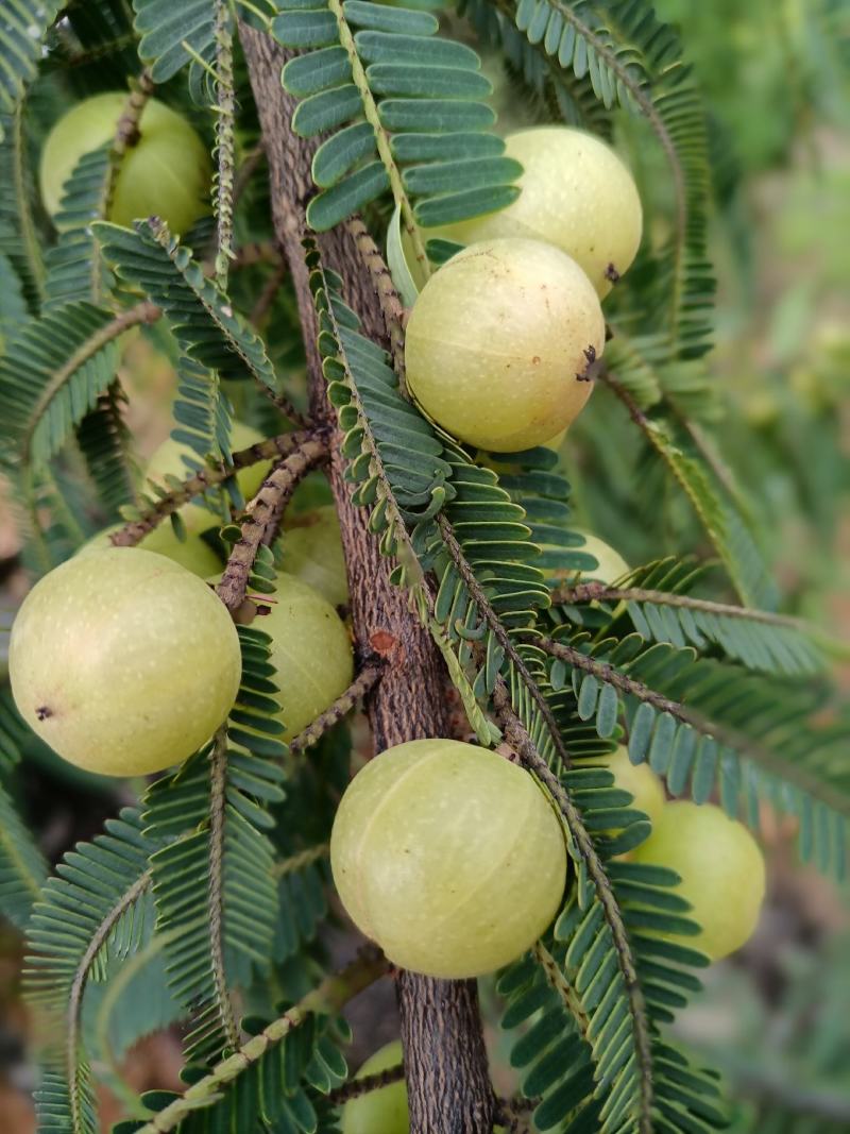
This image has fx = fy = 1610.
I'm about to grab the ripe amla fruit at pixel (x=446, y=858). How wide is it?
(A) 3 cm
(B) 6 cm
A

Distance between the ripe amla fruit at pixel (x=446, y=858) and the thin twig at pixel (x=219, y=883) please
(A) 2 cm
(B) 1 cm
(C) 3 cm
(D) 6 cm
C

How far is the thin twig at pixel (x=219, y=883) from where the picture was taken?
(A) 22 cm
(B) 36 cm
A

